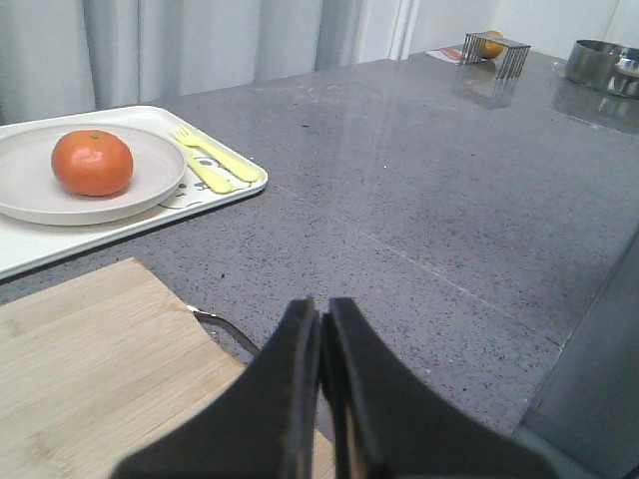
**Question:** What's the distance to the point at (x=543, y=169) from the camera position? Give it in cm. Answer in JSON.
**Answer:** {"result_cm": 72.3}

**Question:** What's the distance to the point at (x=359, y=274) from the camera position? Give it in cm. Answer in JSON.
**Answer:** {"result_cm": 44.8}

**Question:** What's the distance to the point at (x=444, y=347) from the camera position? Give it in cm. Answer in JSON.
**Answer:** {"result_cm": 38.4}

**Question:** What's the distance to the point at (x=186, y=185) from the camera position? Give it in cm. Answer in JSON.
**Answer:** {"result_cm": 53.9}

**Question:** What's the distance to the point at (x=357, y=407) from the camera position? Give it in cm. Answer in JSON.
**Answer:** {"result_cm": 7.4}

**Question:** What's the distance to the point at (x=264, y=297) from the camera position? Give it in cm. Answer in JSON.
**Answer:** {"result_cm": 40.4}

